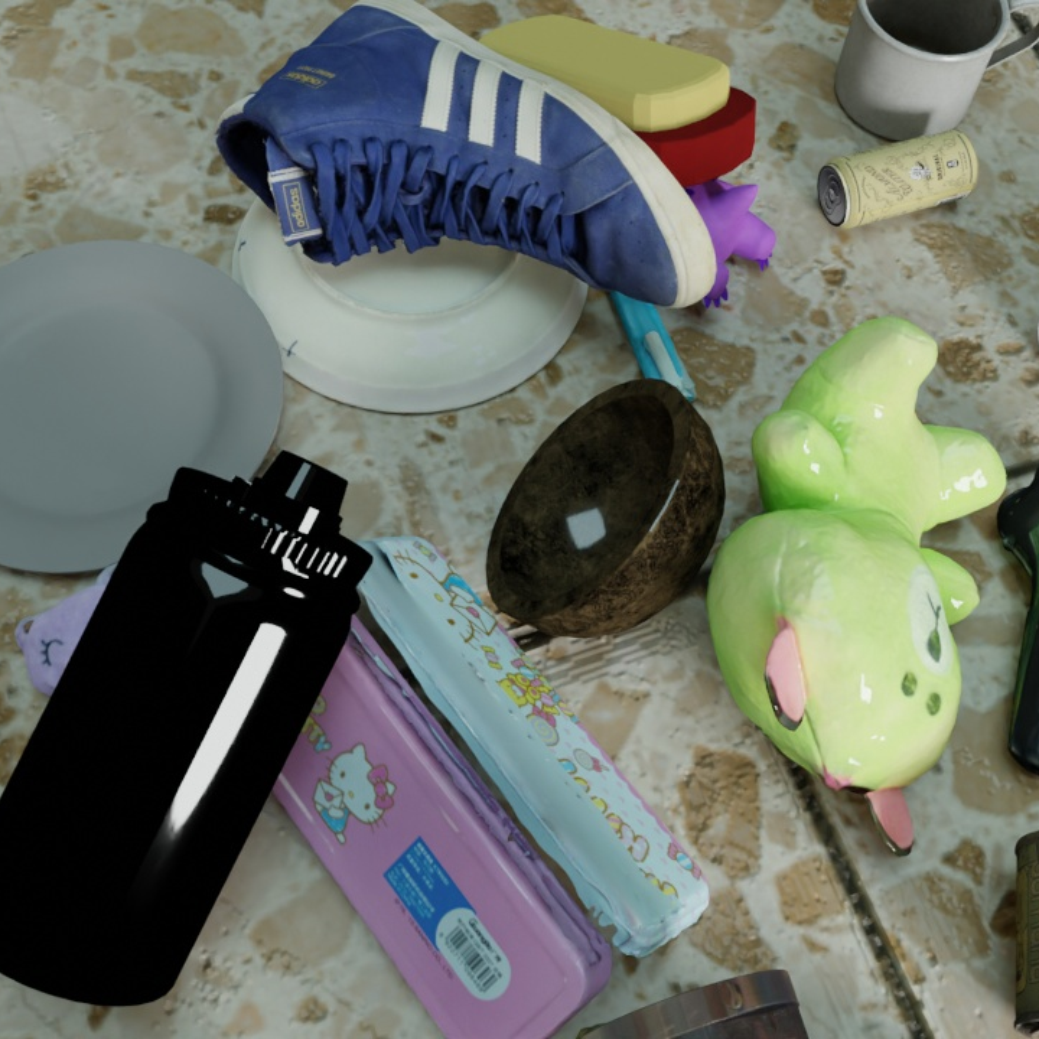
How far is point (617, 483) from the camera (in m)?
0.553
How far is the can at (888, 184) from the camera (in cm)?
72.0
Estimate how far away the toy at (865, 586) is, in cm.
57.2
